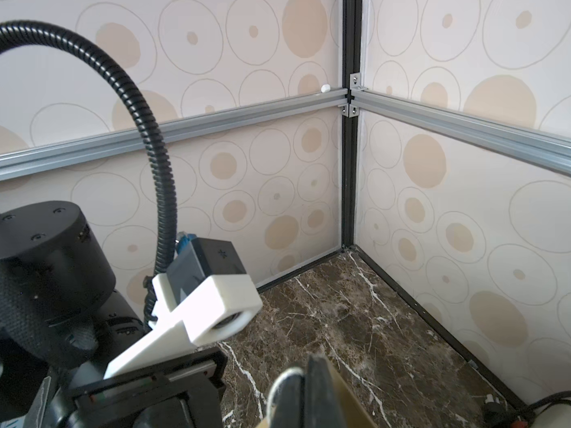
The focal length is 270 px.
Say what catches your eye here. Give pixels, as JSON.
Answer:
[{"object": "white string", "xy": [294, 371]}]

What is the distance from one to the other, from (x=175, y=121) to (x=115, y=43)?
129 millimetres

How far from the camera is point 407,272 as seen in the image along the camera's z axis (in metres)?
0.680

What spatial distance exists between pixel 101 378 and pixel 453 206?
558 mm

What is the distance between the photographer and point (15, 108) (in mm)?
437

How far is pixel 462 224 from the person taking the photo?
0.496m

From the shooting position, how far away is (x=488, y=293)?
19.27 inches

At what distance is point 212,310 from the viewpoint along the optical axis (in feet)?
0.443

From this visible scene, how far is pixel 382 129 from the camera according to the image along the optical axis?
2.007 ft

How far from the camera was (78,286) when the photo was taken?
0.594ft

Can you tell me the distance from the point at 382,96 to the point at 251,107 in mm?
271

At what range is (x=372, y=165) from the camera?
0.682 m

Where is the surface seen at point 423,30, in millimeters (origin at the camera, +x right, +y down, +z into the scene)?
(237, -293, 451)

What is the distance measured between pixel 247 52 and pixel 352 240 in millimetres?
580

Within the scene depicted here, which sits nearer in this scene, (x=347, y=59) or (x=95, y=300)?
(x=95, y=300)

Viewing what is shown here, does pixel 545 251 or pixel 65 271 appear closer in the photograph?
pixel 65 271

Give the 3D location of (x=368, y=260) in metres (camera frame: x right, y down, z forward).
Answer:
(0.251, 0.129, 0.793)

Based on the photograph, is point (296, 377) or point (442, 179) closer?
point (296, 377)
